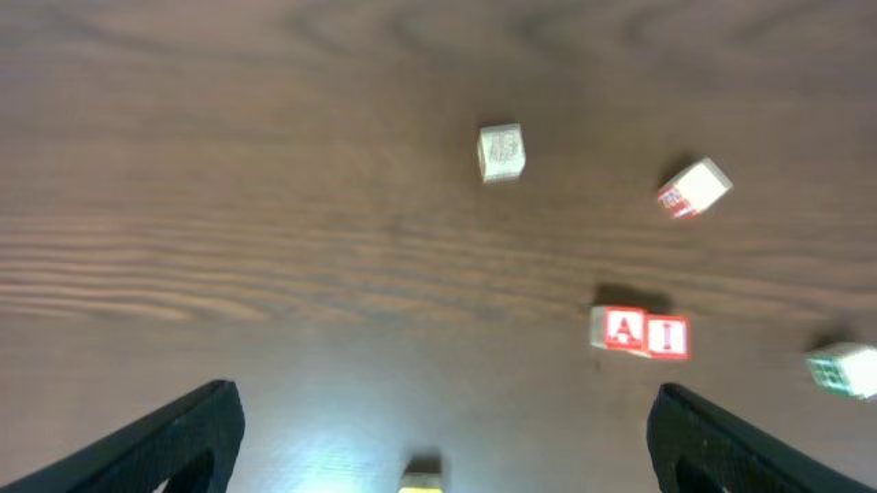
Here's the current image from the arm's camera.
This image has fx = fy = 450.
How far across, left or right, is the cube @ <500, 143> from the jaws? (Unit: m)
0.044m right or so.
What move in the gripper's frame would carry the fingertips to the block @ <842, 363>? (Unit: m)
Move the gripper 0.290m right, 0.144m down and 0.179m forward.
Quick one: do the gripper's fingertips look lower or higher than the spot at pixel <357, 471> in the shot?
In the shot, the gripper's fingertips appear higher than the spot at pixel <357, 471>.
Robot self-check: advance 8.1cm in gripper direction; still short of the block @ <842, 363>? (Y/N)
Y
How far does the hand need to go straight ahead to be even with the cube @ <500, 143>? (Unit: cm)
About 26.4cm, forward only.
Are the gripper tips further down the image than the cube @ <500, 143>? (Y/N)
Y.
